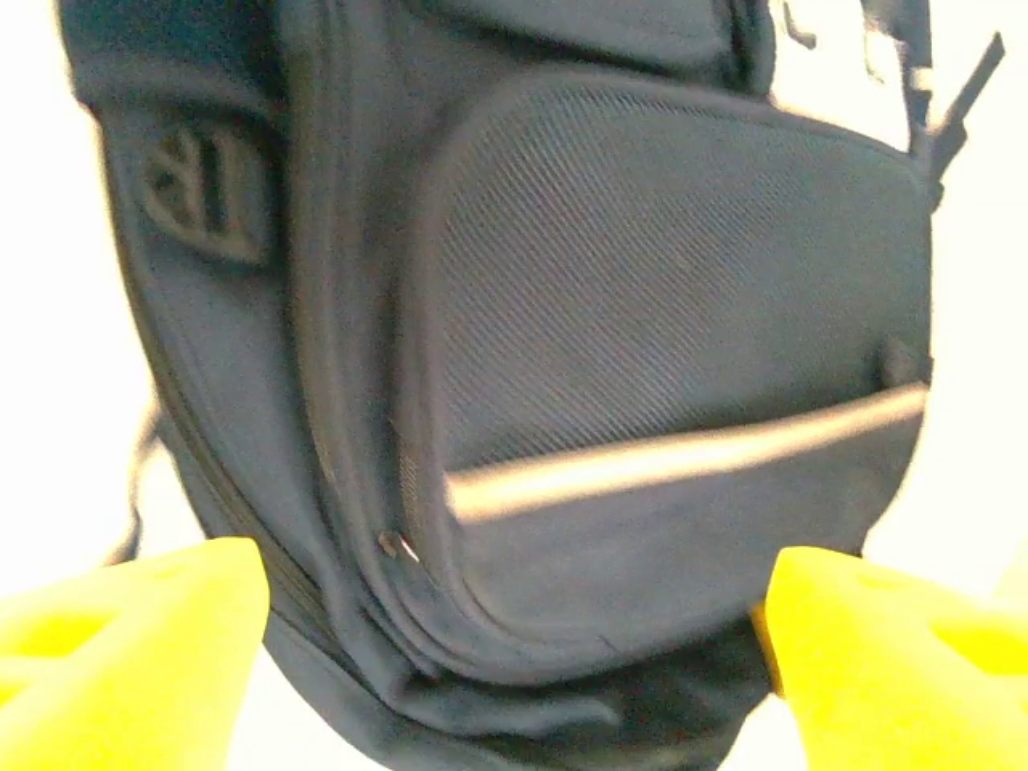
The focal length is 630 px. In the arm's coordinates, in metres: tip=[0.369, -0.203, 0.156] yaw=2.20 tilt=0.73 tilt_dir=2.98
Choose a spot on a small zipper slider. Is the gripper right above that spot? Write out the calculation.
Small zipper slider: pixel (394, 546)
Going straight down, the gripper lands at: (358, 492)
Gap right in the image ≈ 0.010 m
Gap up in the image ≈ -0.015 m
Image right, in the arm's axes = (cos(yaw), sin(yaw)) = (cos(2.20), sin(2.20)) = (-0.589, 0.808)
Image up, in the arm's axes = (-sin(yaw), cos(yaw)) = (-0.808, -0.589)
Move = gap right * image right + gap up * image up = 0.010 * (-0.589, 0.808) + (-0.015) * (-0.808, -0.589) = (0.006, 0.017) m
Target = tip + move = (0.369, -0.203) + (0.006, 0.017) = (0.375, -0.186) m
Length of the move = sqrt(0.006^2 + 0.017^2) = 0.018 m
Lined up (within 0.02 m)? 0.018 < 0.02, so yes
